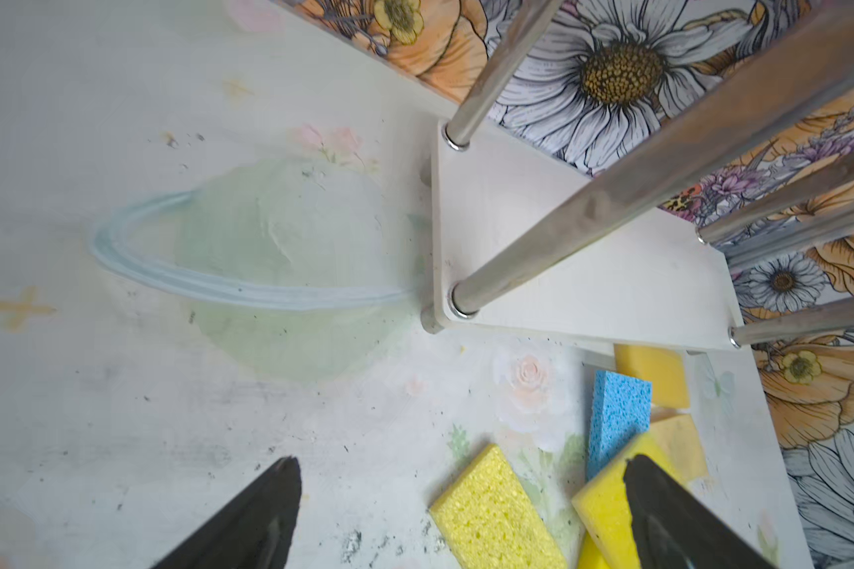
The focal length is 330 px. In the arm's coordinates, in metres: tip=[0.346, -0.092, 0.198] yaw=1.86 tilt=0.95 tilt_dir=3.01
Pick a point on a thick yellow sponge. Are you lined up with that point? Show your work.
Thick yellow sponge: at (501, 542)
Spot straight below the gripper: (337, 444)
Gap right in the image ≈ 0.136 m
Gap up in the image ≈ -0.073 m
Image right, in the arm's axes = (cos(yaw), sin(yaw)) = (cos(1.86), sin(1.86)) = (-0.285, 0.958)
Image up, in the arm's axes = (-sin(yaw), cos(yaw)) = (-0.958, -0.285)
Move = gap right × image right + gap up × image up = 0.136 × (-0.285, 0.958) + (-0.073) × (-0.958, -0.285) = (0.031, 0.151) m
Target = tip + move = (0.346, -0.092) + (0.031, 0.151) = (0.377, 0.059) m
Length of the move = √(0.031² + 0.151²) = 0.154 m
Lined up (within 0.02 m)? 0.154 ≥ 0.02, so no
